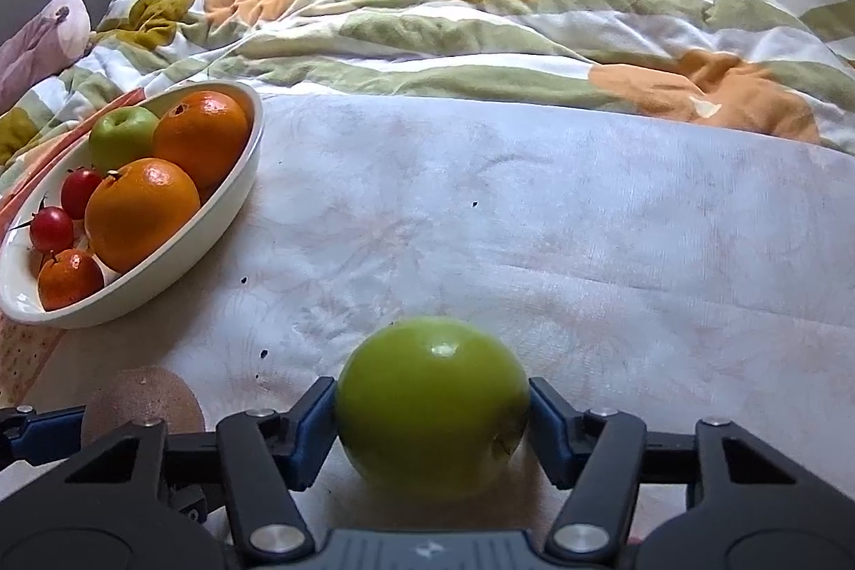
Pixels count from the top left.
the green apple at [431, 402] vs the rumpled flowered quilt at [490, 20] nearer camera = the green apple
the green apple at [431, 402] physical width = 5 cm
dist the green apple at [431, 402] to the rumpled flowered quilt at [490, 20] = 72 cm
